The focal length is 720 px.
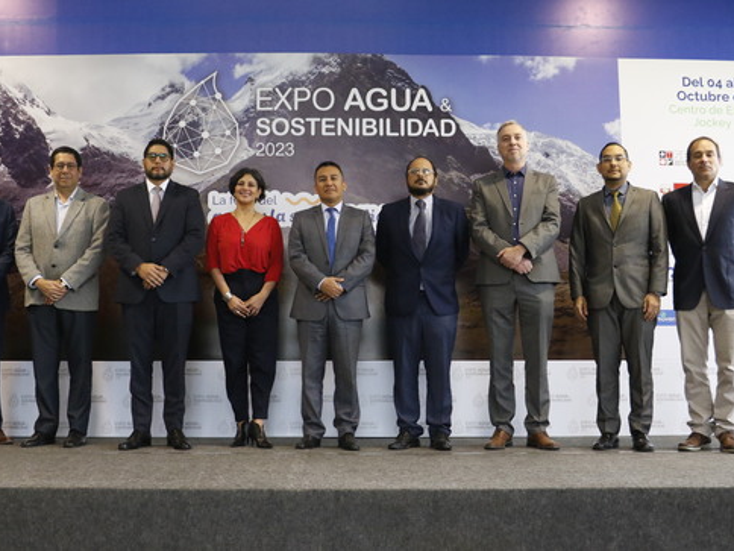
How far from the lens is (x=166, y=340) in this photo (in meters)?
3.96

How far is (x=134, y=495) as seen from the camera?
8.48 feet

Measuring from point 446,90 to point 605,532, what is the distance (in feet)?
10.1

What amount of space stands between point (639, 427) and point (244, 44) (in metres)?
3.44

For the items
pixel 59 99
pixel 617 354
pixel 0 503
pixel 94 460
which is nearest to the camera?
pixel 0 503

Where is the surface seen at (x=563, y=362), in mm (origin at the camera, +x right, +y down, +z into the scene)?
(1269, 559, 4706)

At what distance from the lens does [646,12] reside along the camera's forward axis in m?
5.08

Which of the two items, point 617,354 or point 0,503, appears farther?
point 617,354

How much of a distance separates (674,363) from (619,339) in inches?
39.5

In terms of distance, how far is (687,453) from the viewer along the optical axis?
12.4 ft

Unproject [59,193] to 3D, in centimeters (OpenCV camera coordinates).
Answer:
(-180, -48, 415)

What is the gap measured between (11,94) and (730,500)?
15.3 feet

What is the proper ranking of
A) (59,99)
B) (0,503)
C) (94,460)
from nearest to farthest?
(0,503)
(94,460)
(59,99)

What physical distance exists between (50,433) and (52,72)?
7.86 ft

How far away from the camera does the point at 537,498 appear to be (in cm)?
265

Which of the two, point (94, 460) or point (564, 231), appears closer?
point (94, 460)

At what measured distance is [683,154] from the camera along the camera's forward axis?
4.86 m

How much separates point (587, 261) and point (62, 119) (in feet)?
11.3

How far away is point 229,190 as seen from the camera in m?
4.35

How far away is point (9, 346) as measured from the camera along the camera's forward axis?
458 centimetres

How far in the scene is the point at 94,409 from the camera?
450 cm

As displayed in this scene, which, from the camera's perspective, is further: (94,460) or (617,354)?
(617,354)

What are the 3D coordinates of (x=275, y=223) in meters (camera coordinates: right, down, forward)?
(-0.54, -0.30, 4.19)
